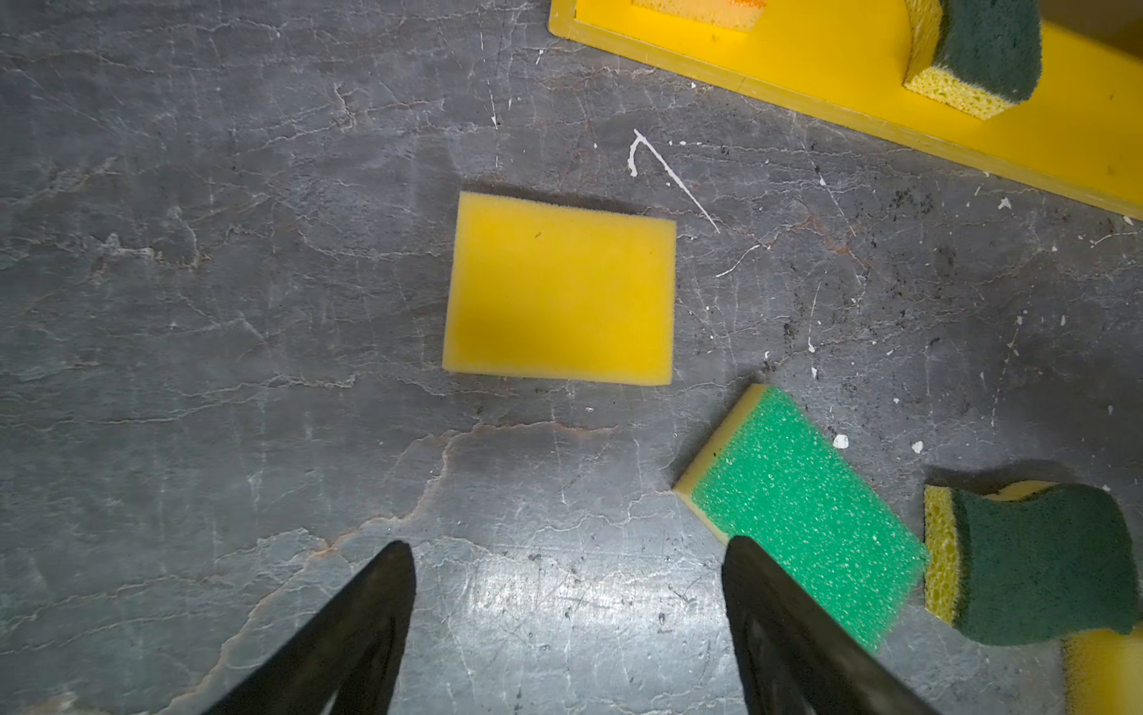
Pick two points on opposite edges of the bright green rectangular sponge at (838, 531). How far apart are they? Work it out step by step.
Real size ≈ 12.1 cm
Opposite edges: (712, 436), (912, 588)
Apparent size = √((912 - 712)² + (588 - 436)²) = 251 px
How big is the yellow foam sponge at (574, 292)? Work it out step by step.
Real size ≈ 9.7 cm
Opposite edges: (451, 281), (673, 301)
Apparent size = √((673 - 451)² + (301 - 281)²) = 223 px
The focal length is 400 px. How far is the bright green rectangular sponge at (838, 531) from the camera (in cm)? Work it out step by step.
Depth = focal length · real size / apparent size = 400 · 12.1 / 251 = 19.3 cm
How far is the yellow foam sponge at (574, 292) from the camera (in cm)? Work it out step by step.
Depth = focal length · real size / apparent size = 400 · 9.7 / 223 = 17.4 cm
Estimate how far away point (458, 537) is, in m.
0.181
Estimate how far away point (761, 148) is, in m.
0.233
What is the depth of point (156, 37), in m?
0.181
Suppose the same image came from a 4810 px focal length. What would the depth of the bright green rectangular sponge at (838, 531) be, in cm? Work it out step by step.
Depth = focal length · real size / apparent size = 4810 · 12.1 / 251 = 231.9 cm
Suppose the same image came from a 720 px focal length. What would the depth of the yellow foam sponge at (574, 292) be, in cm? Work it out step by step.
Depth = focal length · real size / apparent size = 720 · 9.7 / 223 = 31.3 cm
